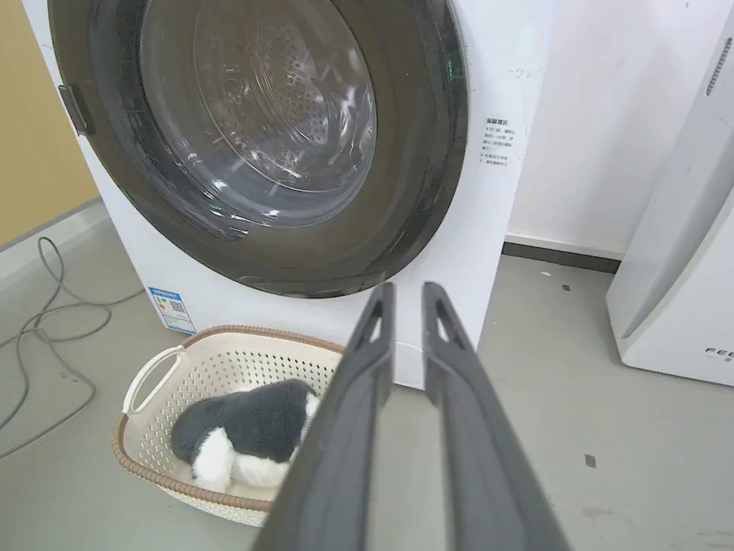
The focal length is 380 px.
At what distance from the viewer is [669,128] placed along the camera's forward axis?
2.299ft

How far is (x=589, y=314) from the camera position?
2.718 feet

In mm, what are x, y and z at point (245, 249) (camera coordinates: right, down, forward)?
(-165, -37, 534)

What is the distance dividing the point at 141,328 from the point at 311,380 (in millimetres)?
446

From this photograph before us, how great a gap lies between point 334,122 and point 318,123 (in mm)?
24

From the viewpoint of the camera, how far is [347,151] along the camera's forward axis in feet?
1.576

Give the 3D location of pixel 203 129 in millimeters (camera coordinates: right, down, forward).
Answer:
(-223, -201, 533)

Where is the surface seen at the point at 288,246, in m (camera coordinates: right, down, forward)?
(-0.103, -0.040, 0.510)

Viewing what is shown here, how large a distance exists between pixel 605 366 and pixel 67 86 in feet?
3.156

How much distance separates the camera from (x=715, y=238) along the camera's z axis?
482 mm

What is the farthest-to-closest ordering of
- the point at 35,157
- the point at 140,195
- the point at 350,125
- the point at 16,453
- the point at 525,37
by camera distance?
the point at 35,157 > the point at 16,453 > the point at 140,195 > the point at 350,125 > the point at 525,37

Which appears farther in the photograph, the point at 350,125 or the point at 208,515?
the point at 208,515

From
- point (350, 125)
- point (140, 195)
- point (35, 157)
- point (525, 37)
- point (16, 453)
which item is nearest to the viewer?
point (525, 37)

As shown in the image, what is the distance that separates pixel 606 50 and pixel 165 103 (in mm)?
773

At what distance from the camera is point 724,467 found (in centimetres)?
53.9

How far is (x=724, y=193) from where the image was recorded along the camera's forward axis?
1.550 ft

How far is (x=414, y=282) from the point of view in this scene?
1.668 ft

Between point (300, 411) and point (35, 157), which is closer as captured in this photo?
point (300, 411)

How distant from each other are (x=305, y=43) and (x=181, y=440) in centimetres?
53.2

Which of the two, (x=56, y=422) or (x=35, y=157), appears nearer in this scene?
(x=56, y=422)

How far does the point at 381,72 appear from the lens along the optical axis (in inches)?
13.78

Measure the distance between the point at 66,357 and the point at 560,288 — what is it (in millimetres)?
1099

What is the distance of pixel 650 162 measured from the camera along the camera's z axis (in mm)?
748
